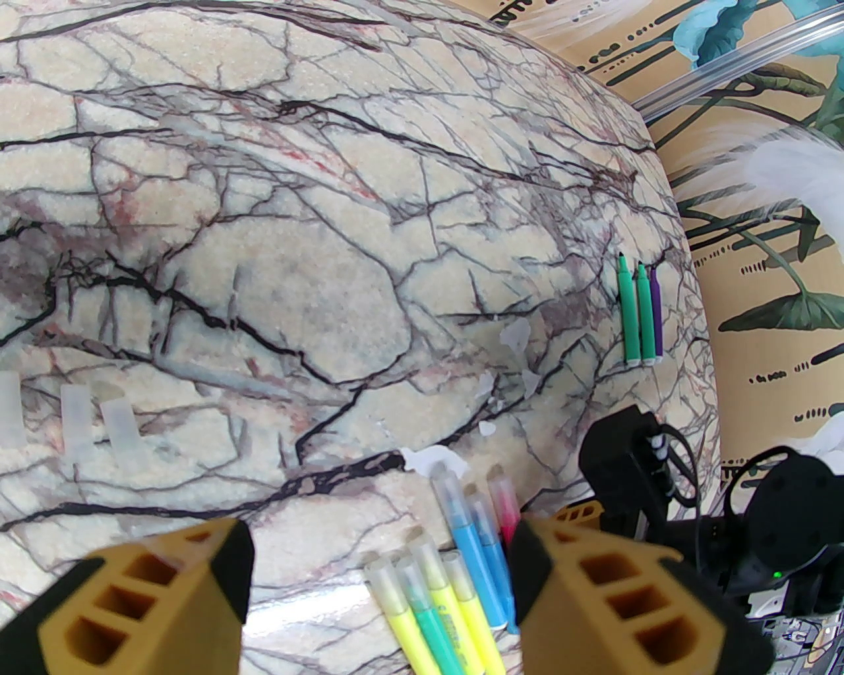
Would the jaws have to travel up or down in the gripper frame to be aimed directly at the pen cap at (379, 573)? Down.
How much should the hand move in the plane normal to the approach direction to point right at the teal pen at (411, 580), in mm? 24 millimeters right / 148 millimeters down.
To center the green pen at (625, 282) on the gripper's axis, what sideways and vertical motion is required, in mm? 270 millimeters right / 64 millimeters down.
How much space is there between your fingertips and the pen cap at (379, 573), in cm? 15.3 centimeters.
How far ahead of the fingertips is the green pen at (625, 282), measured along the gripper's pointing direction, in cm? 30.8 centimeters.
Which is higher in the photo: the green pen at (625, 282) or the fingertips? The green pen at (625, 282).
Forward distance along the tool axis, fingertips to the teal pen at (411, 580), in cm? 6.7 centimeters.
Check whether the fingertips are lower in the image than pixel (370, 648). No.
